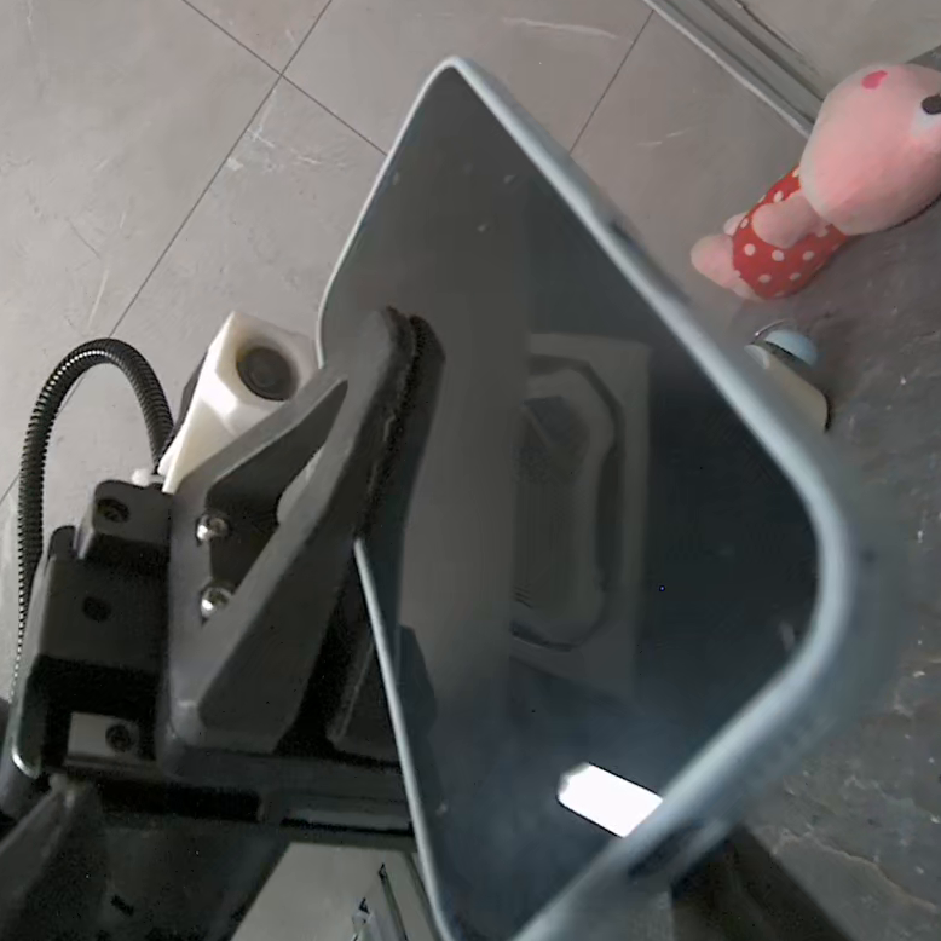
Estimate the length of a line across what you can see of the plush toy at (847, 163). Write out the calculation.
Real size ~ 7.8 cm
Opposite edges: (813, 133), (908, 217)
Size in the image = sqrt((908 - 813)**2 + (217 - 133)**2) = 127 px
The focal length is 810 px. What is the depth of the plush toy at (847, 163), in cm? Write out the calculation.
Distance from the camera = focal length * real size / size in the image = 810 * 7.8 / 127 = 49.7 cm
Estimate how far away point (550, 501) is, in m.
0.105
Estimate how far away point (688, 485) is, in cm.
8.2
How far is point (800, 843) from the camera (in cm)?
36.1
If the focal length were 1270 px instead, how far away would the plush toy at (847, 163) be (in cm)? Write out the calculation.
Distance from the camera = focal length * real size / size in the image = 1270 * 7.8 / 127 = 78.0 cm
